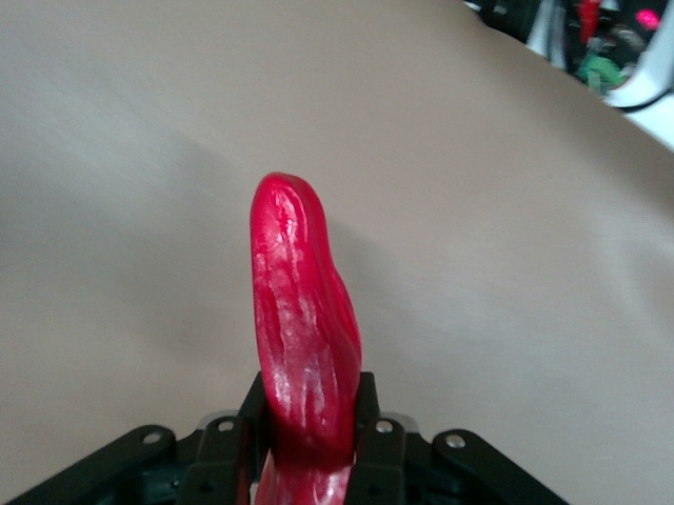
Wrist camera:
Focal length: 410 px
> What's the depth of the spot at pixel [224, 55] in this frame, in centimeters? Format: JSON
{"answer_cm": 24.5}
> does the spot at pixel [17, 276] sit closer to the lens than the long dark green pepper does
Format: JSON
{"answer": null}
